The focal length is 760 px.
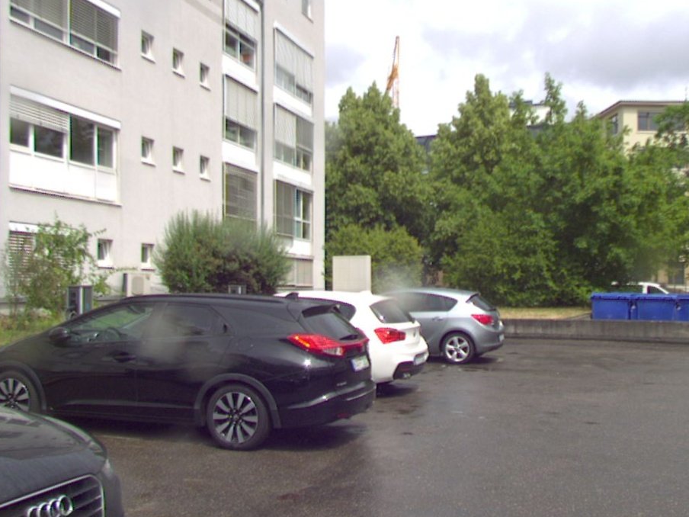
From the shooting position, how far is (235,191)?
93.0 feet

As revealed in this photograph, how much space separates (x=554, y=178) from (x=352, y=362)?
22.0m

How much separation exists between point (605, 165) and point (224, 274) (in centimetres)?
1558

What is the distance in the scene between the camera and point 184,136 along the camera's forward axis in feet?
81.2

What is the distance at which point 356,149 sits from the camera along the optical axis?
149ft

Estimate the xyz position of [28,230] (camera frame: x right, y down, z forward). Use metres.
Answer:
(-7.46, -0.63, 18.04)

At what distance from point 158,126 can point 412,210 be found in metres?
23.7

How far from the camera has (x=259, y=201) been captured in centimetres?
2992

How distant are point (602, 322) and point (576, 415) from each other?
10921 mm

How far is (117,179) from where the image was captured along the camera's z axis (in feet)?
70.3

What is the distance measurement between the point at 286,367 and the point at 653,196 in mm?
24203

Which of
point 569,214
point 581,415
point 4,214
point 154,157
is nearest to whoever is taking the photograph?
point 581,415

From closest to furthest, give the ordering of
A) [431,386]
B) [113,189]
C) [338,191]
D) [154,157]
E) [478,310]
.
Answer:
1. [431,386]
2. [478,310]
3. [113,189]
4. [154,157]
5. [338,191]

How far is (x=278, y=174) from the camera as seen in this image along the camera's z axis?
31975mm

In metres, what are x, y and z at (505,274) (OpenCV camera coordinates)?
(5.95, 0.57, 27.93)

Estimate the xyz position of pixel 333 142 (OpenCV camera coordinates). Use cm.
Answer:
(-63, -673, 4580)

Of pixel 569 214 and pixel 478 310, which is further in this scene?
pixel 569 214

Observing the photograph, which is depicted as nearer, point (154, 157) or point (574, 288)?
point (154, 157)

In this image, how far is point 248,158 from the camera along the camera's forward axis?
29346 millimetres

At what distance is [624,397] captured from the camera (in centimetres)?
1063

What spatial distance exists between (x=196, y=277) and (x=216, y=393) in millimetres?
10679

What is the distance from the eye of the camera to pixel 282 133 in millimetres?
32174
